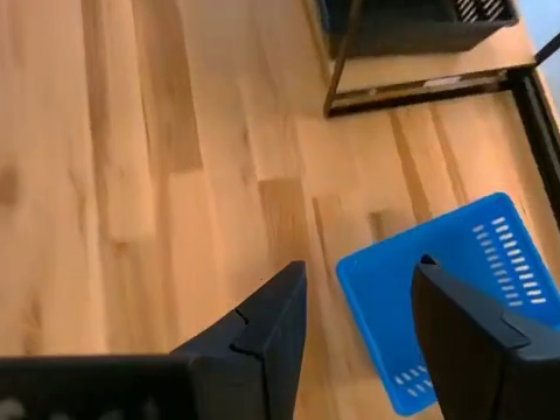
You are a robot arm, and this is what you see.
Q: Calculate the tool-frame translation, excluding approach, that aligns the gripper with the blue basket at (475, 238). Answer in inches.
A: right 4.8 in; down 3.4 in
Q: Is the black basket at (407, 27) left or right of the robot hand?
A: right
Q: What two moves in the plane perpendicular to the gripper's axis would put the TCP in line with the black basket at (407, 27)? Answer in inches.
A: right 2.0 in; up 3.4 in
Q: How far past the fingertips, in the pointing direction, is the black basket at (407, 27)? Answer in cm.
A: roughly 22.9 cm
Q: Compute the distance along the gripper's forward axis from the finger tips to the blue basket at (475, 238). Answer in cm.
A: roughly 21.4 cm
